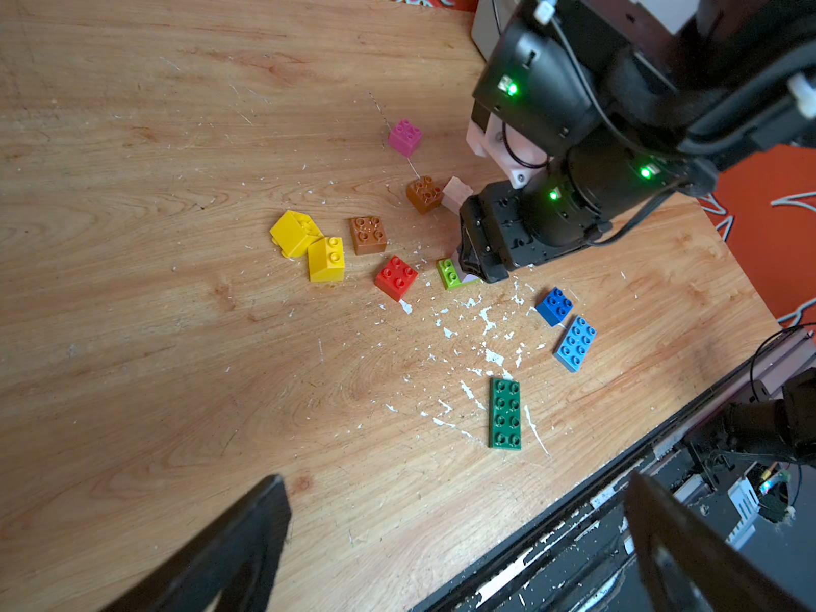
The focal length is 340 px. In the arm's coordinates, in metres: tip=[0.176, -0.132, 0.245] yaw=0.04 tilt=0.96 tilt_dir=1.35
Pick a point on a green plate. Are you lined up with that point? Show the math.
Green plate: at (505, 414)
Spot straight below the gripper: (359, 477)
Gap right in the image ≈ 0.138 m
Gap up in the image ≈ 0.053 m
Image right, in the arm's axes = (cos(yaw), sin(yaw)) = (cos(0.04), sin(0.04)) = (0.999, 0.040)
Image up, in the arm's axes = (-sin(yaw), cos(yaw)) = (-0.040, 0.999)
Move = gap right × image right + gap up × image up = 0.138 × (0.999, 0.040) + 0.053 × (-0.040, 0.999) = (0.136, 0.058) m
Goal = tip + move = (0.176, -0.132) + (0.136, 0.058) = (0.312, -0.074) m
Distance to move = √(0.136² + 0.058²) = 0.148 m
Lined up (within 0.02 m)? 0.148 ≥ 0.02, so no
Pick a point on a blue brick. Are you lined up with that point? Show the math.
Blue brick: at (554, 306)
Spot straight below the gripper: (359, 477)
Gap right in the image ≈ 0.209 m
Gap up in the image ≈ 0.172 m
Image right, in the arm's axes = (cos(yaw), sin(yaw)) = (cos(0.04), sin(0.04)) = (0.999, 0.040)
Image up, in the arm's axes = (-sin(yaw), cos(yaw)) = (-0.040, 0.999)
Move = gap right × image right + gap up × image up = 0.209 × (0.999, 0.040) + 0.172 × (-0.040, 0.999) = (0.202, 0.180) m
Goal = tip + move = (0.176, -0.132) + (0.202, 0.180) = (0.378, 0.048) m
Distance to move = √(0.202² + 0.180²) = 0.271 m
Lined up (within 0.02 m)? 0.271 ≥ 0.02, so no
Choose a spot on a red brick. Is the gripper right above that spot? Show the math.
Red brick: at (396, 275)
Spot straight below the gripper: (359, 477)
Gap right in the image ≈ 0.016 m
Gap up in the image ≈ 0.176 m
Image right, in the arm's axes = (cos(yaw), sin(yaw)) = (cos(0.04), sin(0.04)) = (0.999, 0.040)
Image up, in the arm's axes = (-sin(yaw), cos(yaw)) = (-0.040, 0.999)
Move = gap right × image right + gap up × image up = 0.016 × (0.999, 0.040) + 0.176 × (-0.040, 0.999) = (0.009, 0.176) m
Goal = tip + move = (0.176, -0.132) + (0.009, 0.176) = (0.185, 0.044) m
Distance to move = √(0.009² + 0.176²) = 0.176 m
Lined up (within 0.02 m)? 0.176 ≥ 0.02, so no
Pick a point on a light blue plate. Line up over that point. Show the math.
Light blue plate: at (577, 342)
Spot straight below the gripper: (359, 477)
Gap right in the image ≈ 0.242 m
Gap up in the image ≈ 0.134 m
Image right, in the arm's axes = (cos(yaw), sin(yaw)) = (cos(0.04), sin(0.04)) = (0.999, 0.040)
Image up, in the arm's axes = (-sin(yaw), cos(yaw)) = (-0.040, 0.999)
Move = gap right × image right + gap up × image up = 0.242 × (0.999, 0.040) + 0.134 × (-0.040, 0.999) = (0.236, 0.144) m
Goal = tip + move = (0.176, -0.132) + (0.236, 0.144) = (0.412, 0.012) m
Distance to move = √(0.236² + 0.144²) = 0.276 m
Lined up before the move (within 0.02 m)? 0.276 ≥ 0.02, so no
